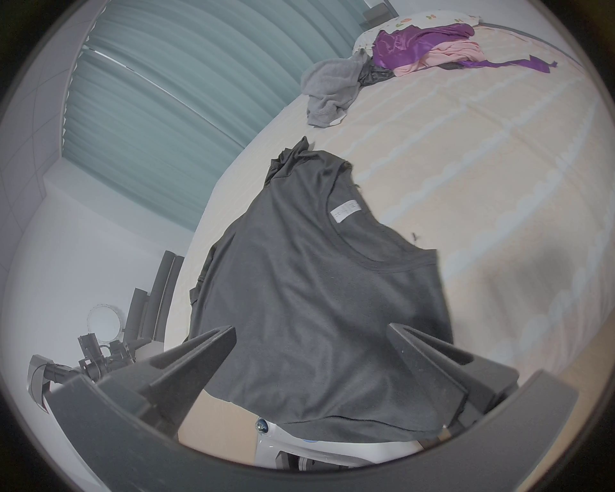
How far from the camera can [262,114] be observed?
1191 mm

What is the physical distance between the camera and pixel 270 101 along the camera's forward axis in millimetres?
1106

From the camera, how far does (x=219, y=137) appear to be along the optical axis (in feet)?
4.24

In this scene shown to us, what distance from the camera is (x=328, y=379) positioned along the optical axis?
122 millimetres

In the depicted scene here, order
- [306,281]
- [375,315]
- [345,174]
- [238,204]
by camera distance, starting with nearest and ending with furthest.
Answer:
[375,315] → [306,281] → [345,174] → [238,204]

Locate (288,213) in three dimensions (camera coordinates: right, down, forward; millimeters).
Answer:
(-30, -54, 271)

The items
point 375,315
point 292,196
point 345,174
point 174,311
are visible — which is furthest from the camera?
point 174,311

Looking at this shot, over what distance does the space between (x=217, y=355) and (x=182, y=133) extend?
1.96 meters

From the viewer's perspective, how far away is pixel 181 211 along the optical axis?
6.407 ft

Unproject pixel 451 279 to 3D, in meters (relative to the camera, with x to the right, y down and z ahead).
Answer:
(0.109, 0.025, 0.100)

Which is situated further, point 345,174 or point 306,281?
point 345,174

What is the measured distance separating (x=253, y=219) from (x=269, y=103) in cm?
139.9

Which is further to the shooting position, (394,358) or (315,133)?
(315,133)

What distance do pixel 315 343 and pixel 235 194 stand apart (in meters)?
0.61

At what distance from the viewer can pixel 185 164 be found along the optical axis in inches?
56.53

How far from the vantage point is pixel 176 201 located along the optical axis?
1.81 metres

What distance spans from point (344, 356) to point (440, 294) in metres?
0.09

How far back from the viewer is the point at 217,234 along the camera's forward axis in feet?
1.76

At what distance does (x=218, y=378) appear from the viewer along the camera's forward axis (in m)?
0.22

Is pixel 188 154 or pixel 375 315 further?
pixel 188 154

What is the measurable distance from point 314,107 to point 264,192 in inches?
9.03

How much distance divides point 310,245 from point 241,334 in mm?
166

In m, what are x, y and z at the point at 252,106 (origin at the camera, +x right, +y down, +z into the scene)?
(-0.465, -1.201, 1.121)
